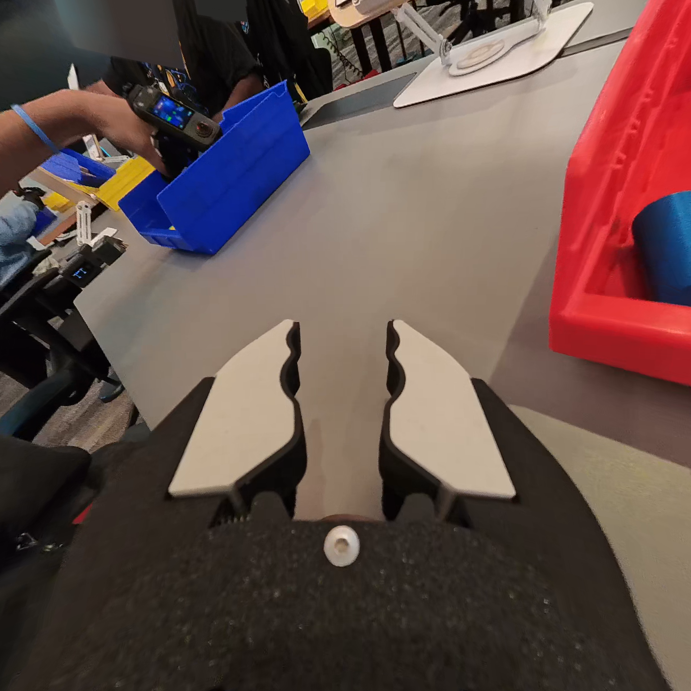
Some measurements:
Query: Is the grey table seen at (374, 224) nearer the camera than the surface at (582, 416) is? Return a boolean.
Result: False
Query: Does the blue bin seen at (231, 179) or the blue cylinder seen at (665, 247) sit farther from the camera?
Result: The blue bin.
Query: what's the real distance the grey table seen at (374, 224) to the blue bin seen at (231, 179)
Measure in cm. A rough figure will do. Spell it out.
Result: Twenty-six centimetres.
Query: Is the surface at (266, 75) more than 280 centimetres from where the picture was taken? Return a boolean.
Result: False
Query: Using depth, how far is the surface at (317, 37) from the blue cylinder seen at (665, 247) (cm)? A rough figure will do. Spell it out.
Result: Four hundred seventy centimetres.
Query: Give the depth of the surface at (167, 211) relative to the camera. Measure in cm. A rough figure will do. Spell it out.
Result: Thirty-eight centimetres.
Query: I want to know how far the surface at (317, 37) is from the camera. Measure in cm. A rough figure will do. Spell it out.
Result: Three hundred twenty-nine centimetres.
